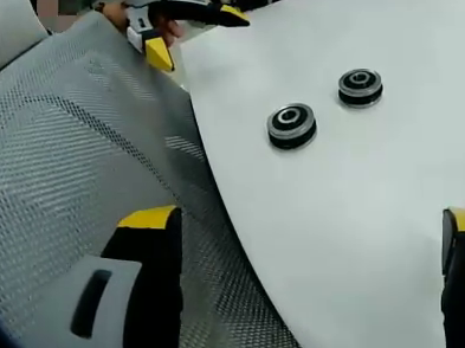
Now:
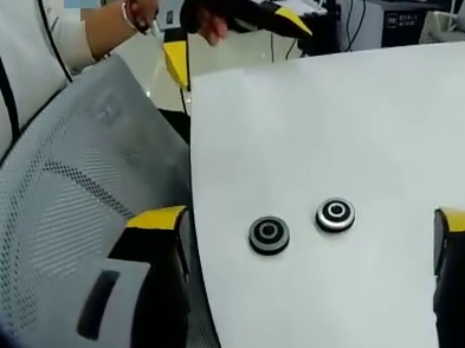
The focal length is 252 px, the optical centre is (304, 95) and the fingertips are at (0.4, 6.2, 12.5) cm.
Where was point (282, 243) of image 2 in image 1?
[306, 126]
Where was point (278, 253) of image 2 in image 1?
[305, 140]
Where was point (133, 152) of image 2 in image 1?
[126, 95]
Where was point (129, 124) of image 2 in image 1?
[119, 74]
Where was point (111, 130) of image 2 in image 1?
[100, 76]
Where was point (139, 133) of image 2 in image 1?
[130, 81]
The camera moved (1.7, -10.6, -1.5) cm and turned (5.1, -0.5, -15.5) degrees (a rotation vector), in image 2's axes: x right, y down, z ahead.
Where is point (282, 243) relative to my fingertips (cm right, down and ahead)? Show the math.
Match in image 1: (306, 126)
Lens distortion: too large to triangulate
Depth by eye ≈ 22.3 cm
Right of the camera ≈ -2.2 cm
Down from the camera ≈ 15.0 cm
Offset = (right, down, depth) − fingertips = (-2.2, 15.0, 22.3) − (0.4, 6.2, 12.5) = (-2.6, 8.8, 9.8) cm
Between the fingers? no
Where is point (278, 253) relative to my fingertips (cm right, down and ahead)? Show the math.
Match in image 1: (305, 140)
Lens distortion: too large to triangulate
Depth by eye ≈ 22.4 cm
Right of the camera ≈ -2.7 cm
Down from the camera ≈ 16.5 cm
Offset = (right, down, depth) − fingertips = (-2.7, 16.5, 22.4) − (0.4, 6.2, 12.5) = (-3.1, 10.3, 9.9) cm
Between the fingers? no
